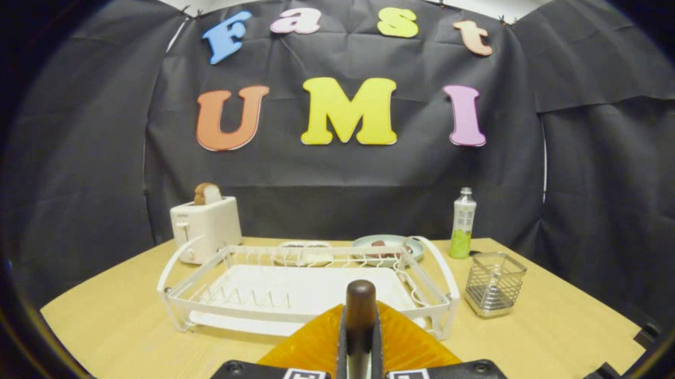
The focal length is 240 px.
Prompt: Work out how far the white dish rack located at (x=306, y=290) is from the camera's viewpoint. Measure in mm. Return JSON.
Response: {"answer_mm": 405}

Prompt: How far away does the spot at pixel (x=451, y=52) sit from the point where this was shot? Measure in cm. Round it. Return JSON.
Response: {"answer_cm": 79}

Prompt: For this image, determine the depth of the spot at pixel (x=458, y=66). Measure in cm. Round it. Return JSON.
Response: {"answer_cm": 80}

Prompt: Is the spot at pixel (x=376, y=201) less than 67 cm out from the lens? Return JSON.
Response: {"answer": false}

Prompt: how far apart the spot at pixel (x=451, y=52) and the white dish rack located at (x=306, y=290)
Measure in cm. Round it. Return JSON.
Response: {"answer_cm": 112}

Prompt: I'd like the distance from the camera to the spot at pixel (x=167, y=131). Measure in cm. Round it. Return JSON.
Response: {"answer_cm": 81}

